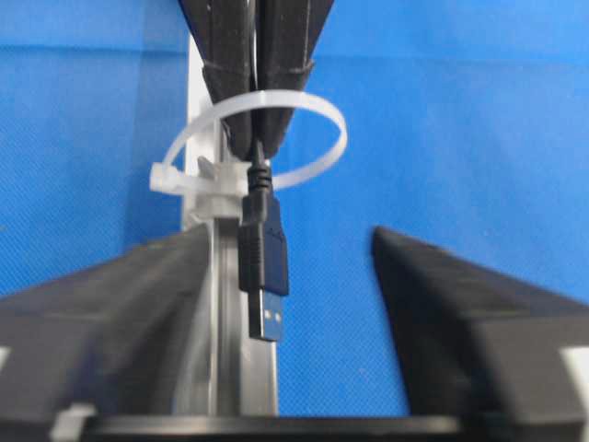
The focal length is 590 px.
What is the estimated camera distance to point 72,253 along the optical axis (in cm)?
20.6

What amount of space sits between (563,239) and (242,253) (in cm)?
14.5

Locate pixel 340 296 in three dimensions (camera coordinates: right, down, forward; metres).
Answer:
(0.020, 0.028, 0.209)

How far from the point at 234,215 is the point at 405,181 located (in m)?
0.078

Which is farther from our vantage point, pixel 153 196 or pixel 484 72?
pixel 484 72

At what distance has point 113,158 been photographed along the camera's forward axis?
0.747 feet

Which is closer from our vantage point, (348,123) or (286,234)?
(286,234)

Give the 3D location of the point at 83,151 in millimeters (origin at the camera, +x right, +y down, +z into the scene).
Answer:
(-78, -26, 228)

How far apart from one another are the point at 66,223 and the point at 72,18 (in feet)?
0.344

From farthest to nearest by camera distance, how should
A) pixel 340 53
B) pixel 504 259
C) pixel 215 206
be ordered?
pixel 340 53 > pixel 504 259 > pixel 215 206

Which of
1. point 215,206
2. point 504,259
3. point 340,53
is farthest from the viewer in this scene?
point 340,53

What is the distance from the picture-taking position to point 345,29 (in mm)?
277

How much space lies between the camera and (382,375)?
19.6cm

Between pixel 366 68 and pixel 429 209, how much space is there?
0.250ft

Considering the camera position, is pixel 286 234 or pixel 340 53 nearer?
pixel 286 234

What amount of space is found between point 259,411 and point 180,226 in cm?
7.5

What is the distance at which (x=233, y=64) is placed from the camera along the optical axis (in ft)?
0.498

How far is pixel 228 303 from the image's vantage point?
7.40 inches

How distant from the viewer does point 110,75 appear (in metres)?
0.248

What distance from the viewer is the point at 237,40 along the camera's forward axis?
0.149 m

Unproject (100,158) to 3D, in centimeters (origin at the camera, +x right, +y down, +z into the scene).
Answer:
(-7.1, -2.3, 22.7)

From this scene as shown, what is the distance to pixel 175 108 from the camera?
0.243 metres

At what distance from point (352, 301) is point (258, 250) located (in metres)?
0.072
